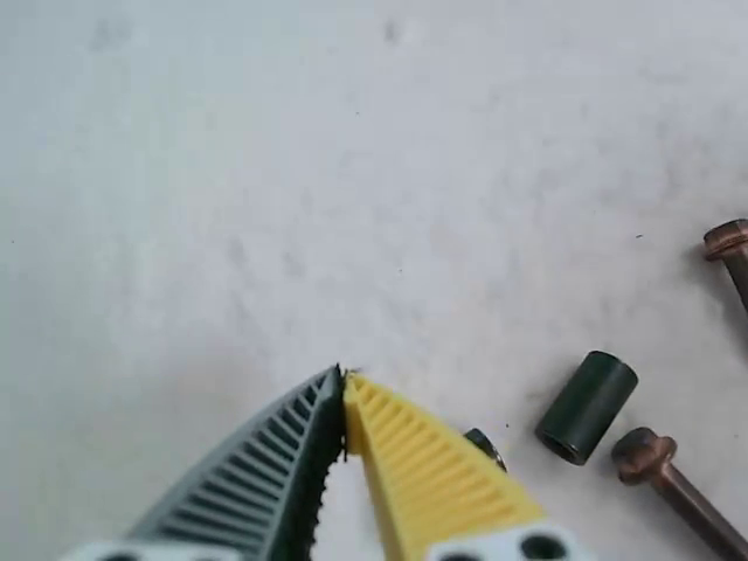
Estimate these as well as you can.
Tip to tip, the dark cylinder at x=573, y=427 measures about 1.4 in.
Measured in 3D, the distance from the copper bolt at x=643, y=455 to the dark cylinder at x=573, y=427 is 0.8 in.
